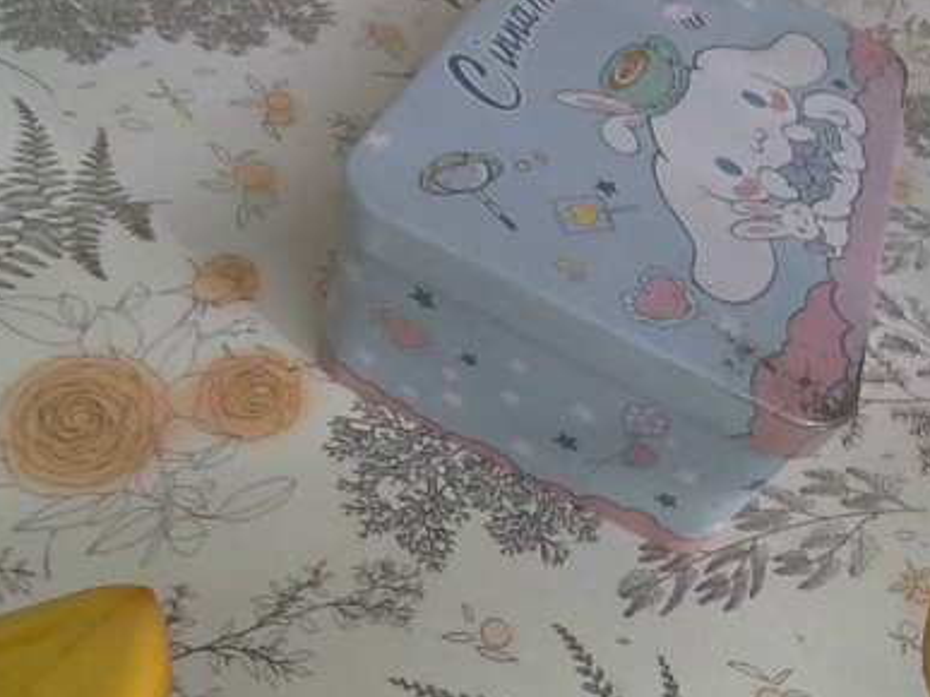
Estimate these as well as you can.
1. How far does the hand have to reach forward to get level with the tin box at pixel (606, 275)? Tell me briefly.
123 mm along the approach axis.
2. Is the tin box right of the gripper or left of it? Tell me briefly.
Pretty sure it's right.
